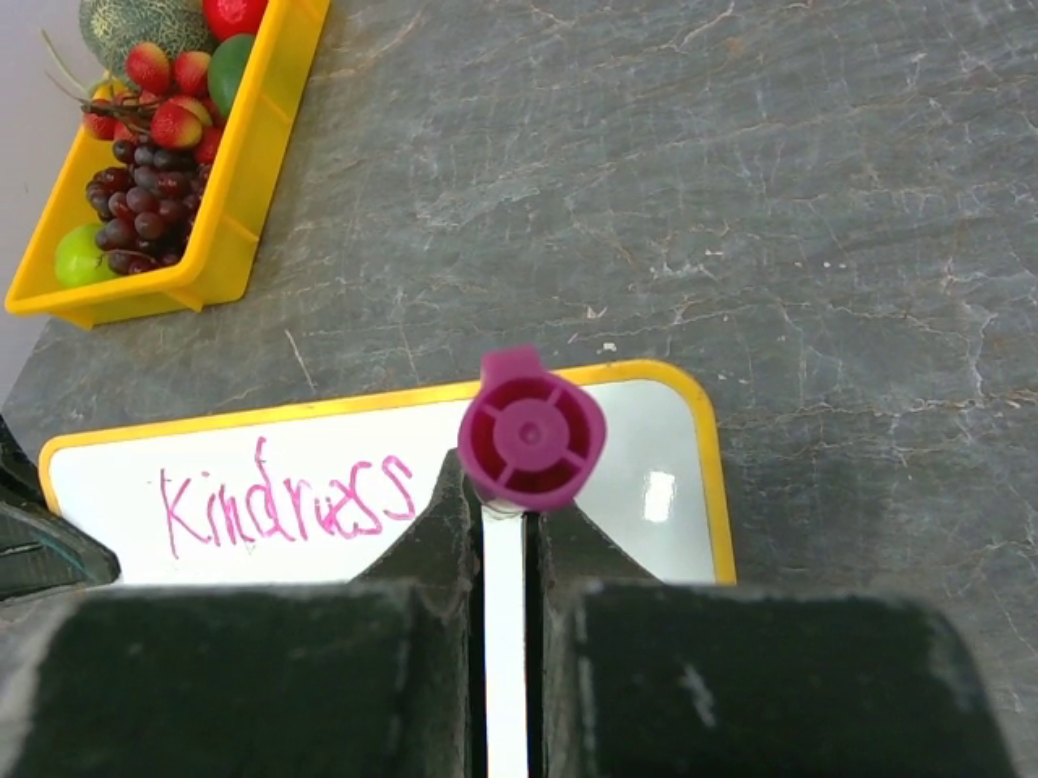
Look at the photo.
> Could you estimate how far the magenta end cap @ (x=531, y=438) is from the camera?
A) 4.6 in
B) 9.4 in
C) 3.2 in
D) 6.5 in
C
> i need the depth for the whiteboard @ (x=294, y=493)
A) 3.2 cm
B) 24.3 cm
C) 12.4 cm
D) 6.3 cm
B
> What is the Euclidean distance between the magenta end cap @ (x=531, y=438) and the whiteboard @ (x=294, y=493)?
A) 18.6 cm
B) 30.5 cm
A
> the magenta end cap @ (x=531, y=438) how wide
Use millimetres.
18 mm
